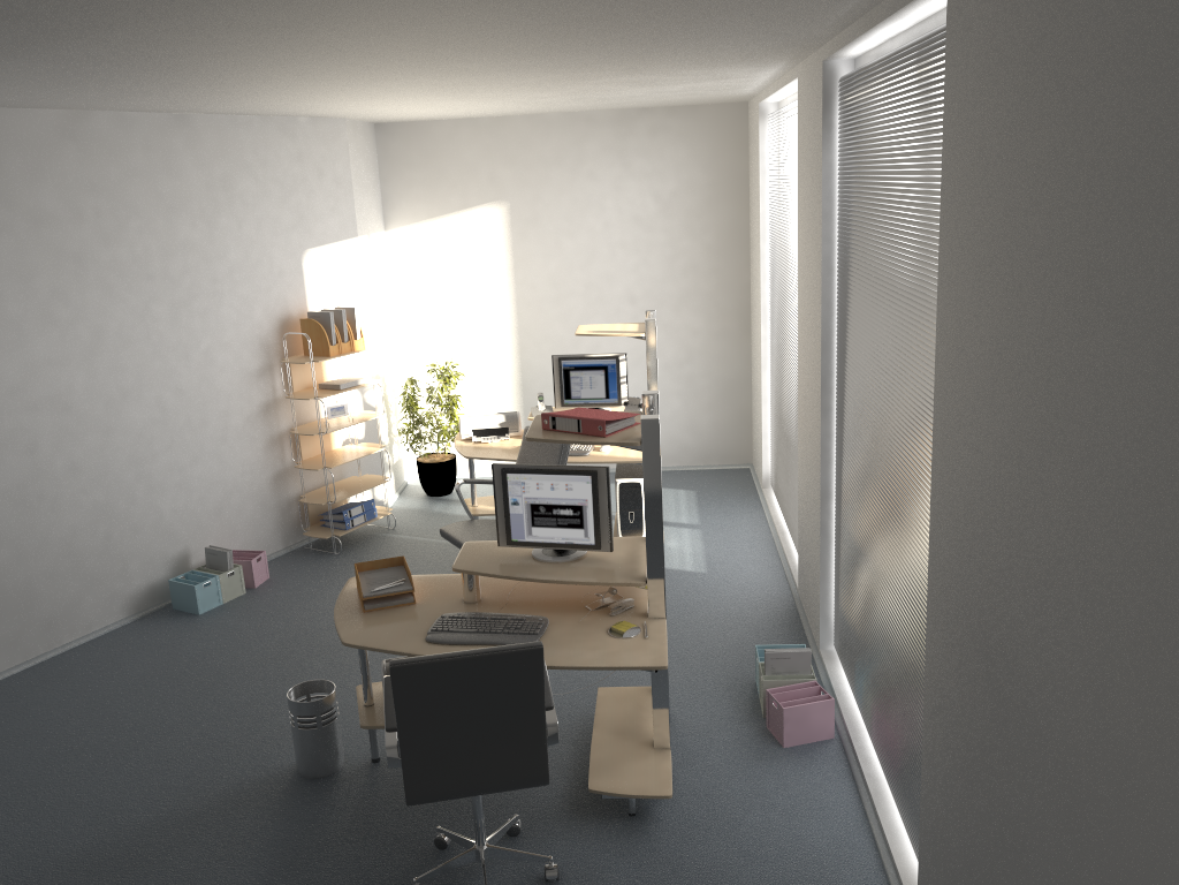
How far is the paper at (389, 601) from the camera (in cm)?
452.9
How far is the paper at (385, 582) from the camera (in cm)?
451.6
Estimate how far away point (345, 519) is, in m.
7.435
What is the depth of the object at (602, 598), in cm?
430.9
